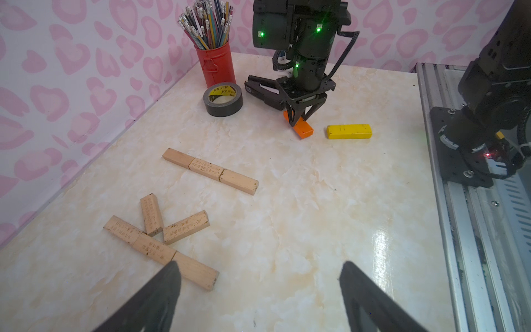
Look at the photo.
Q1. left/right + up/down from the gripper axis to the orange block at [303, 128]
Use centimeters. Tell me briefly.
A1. It's 9.7 centimeters right and 3.2 centimeters down.

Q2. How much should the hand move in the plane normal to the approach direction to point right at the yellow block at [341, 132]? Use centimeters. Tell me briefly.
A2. Move the gripper 18.0 centimeters right and 3.6 centimeters down.

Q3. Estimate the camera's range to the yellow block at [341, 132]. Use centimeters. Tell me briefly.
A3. 40.7 centimeters.

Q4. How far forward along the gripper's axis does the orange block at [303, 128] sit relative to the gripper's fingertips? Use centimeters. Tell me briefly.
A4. Something like 34.2 centimeters.

